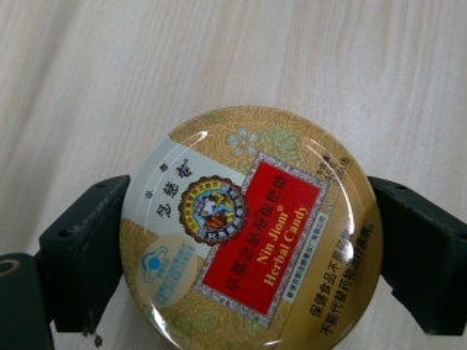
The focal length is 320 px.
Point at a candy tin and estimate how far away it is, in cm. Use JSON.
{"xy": [253, 234], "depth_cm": 8.5}
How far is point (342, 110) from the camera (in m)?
0.120
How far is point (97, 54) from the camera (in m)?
0.122
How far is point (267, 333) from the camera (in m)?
0.080
